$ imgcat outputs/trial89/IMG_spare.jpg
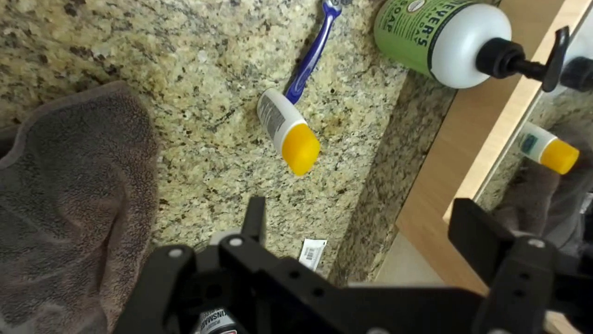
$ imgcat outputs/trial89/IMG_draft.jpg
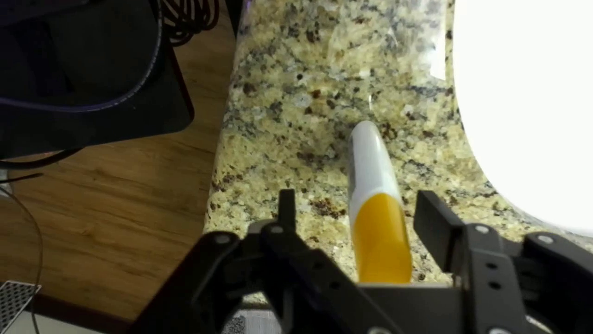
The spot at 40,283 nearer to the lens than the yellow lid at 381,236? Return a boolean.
false
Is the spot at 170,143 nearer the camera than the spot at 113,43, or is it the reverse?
the spot at 113,43
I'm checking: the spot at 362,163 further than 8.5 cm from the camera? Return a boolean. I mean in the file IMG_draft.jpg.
true
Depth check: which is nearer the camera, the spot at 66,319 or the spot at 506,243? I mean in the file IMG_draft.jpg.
the spot at 506,243
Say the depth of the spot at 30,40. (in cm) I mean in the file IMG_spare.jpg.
27.1 cm
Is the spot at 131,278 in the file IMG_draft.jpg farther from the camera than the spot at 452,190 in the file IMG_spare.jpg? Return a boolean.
true
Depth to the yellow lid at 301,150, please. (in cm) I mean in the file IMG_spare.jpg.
27.6 cm
